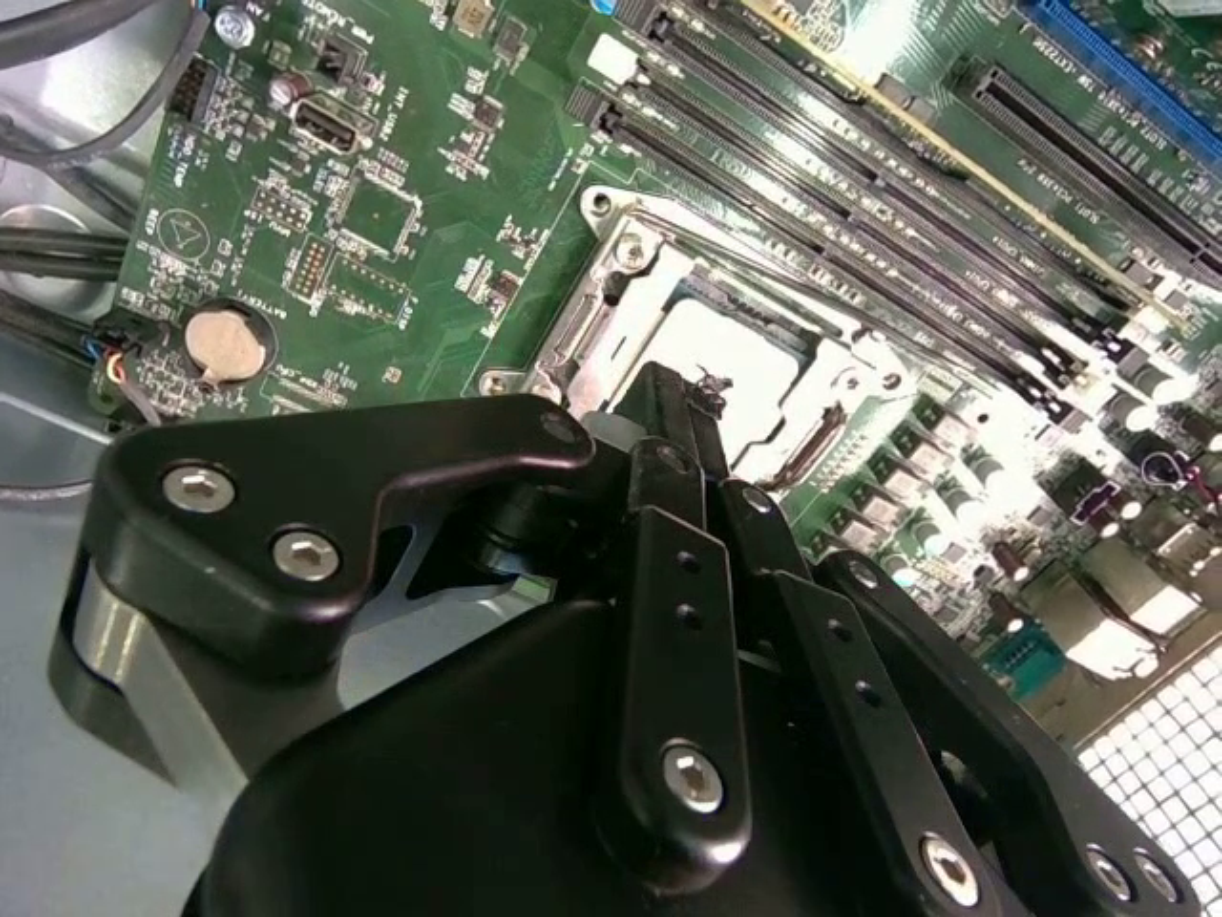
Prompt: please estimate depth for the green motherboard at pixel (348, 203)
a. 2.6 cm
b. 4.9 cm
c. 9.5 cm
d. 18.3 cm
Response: d

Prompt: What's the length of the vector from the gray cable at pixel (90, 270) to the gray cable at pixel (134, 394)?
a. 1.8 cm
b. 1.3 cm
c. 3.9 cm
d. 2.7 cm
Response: c

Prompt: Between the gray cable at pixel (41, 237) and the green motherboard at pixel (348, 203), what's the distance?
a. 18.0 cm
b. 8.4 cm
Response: b

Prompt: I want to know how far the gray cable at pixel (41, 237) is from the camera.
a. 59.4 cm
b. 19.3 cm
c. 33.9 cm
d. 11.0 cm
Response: b

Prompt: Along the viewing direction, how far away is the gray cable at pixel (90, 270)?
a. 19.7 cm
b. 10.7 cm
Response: a

